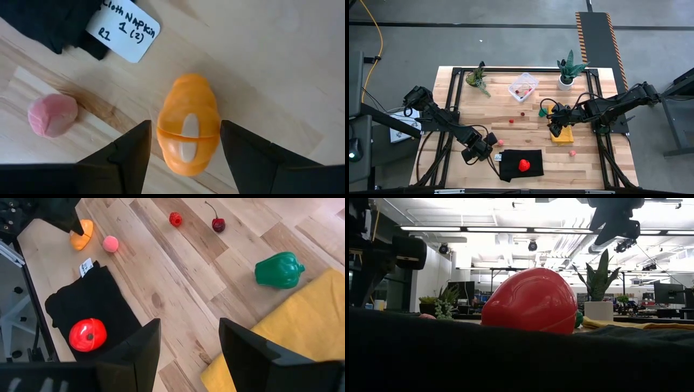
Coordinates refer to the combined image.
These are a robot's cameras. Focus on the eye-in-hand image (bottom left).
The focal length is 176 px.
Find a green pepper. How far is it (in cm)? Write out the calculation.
Position in the image: (280, 269)
Endpoints: (272, 256), (287, 288)
Size in pixels = sqrt((287 - 272)^2 + (288 - 256)^2) = 35 px
Actual size ≈ 4.7 cm
Depth = focal length * actual size / size in pixels = 176 * 4.7 / 35 = 23.6 cm
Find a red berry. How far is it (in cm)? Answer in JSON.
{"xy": [175, 219], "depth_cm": 31.5}
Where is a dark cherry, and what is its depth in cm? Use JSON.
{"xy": [218, 224], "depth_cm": 28.9}
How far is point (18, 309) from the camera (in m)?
1.551
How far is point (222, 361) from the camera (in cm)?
25.3
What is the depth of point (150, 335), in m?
0.080
